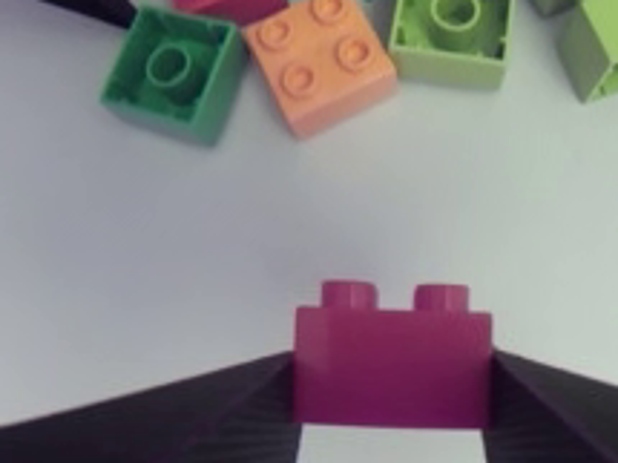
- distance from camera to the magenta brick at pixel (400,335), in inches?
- 3.8 inches.
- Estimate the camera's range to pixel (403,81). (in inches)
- 7.3 inches.
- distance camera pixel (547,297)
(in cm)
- 16.9 centimeters.
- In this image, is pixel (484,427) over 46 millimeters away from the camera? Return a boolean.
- True
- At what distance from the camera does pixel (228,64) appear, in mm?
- 179 millimeters.
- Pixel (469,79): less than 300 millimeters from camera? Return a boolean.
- True
